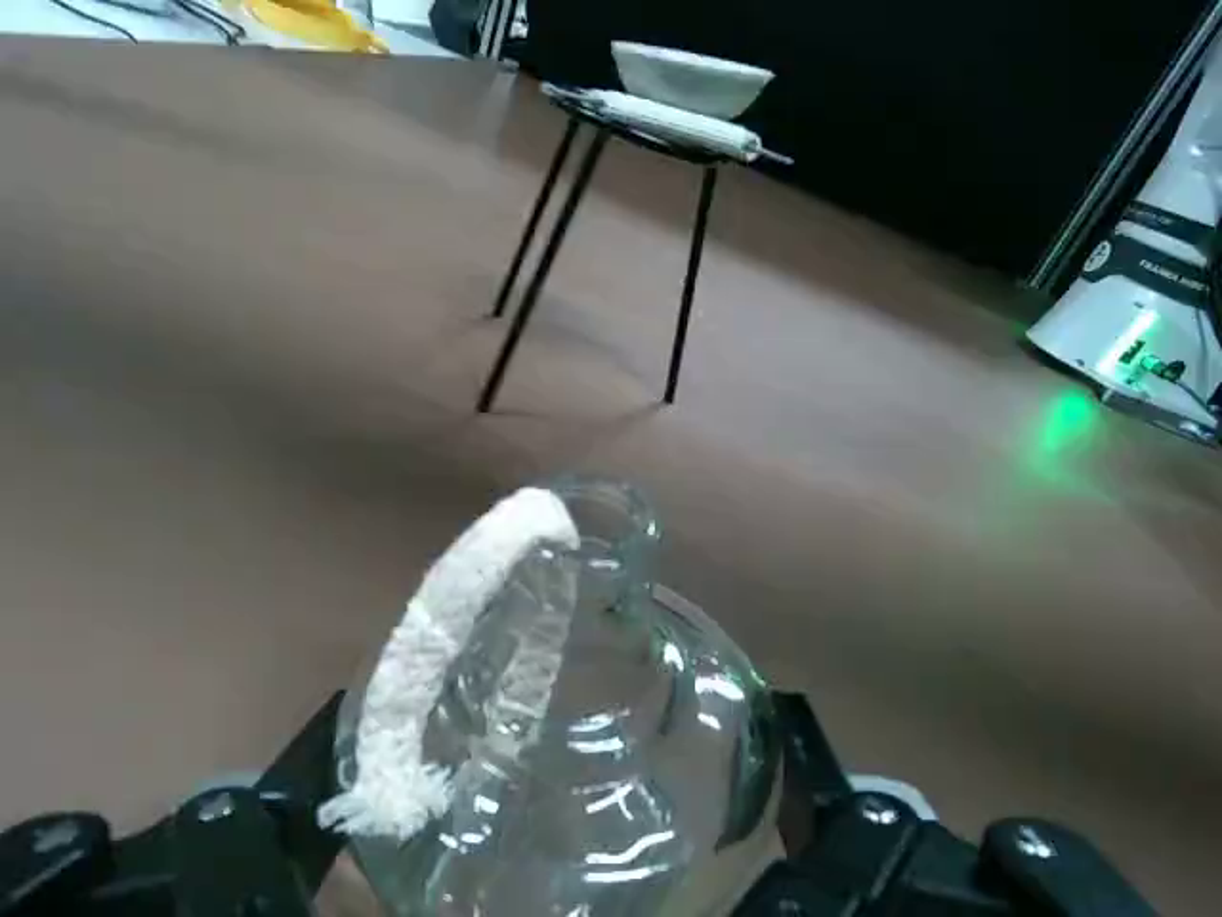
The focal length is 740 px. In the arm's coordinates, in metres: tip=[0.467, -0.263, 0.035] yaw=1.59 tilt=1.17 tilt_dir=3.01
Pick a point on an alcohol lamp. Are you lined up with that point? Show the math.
Alcohol lamp: at (575, 717)
Where the gripper would land if lowered vertically: (575, 709)
Gap right in the picture: about -0.006 m
Gap up in the picture: about -0.024 m
Picture right, in the arm's axes = (cos(yaw), sin(yaw)) = (cos(1.59), sin(1.59)) = (-0.019, 1.000)
Picture up, in the arm's axes = (-sin(yaw), cos(yaw)) = (-1.000, -0.019)
Move = gap right * picture right + gap up * picture up = -0.006 * (-0.019, 1.000) + (-0.024) * (-1.000, -0.019) = (0.024, -0.006) m
Target = tip + move = (0.467, -0.263) + (0.024, -0.006) = (0.491, -0.269) m
Distance to move = sqrt(0.024^2 + (-0.006)^2) = 0.025 m
Lined up (within 0.02 m)? 0.025 >= 0.02, so no
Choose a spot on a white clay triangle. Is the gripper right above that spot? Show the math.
White clay triangle: at (671, 125)
Where the gripper would land if lowered vertically: (575, 709)
Gap right in the picture: about -0.001 m
Gap up in the picture: about 0.205 m
Picture right, in the arm's axes = (cos(yaw), sin(yaw)) = (cos(1.59), sin(1.59)) = (-0.019, 1.000)
Picture up, in the arm's axes = (-sin(yaw), cos(yaw)) = (-1.000, -0.019)
Move = gap right * picture right + gap up * picture up = -0.001 * (-0.019, 1.000) + 0.205 * (-1.000, -0.019) = (-0.205, -0.005) m
Target = tip + move = (0.467, -0.263) + (-0.205, -0.005) = (0.262, -0.268) m
Distance to move = sqrt((-0.205)^2 + (-0.005)^2) = 0.205 m
Lined up (within 0.02 m)? 0.205 >= 0.02, so no
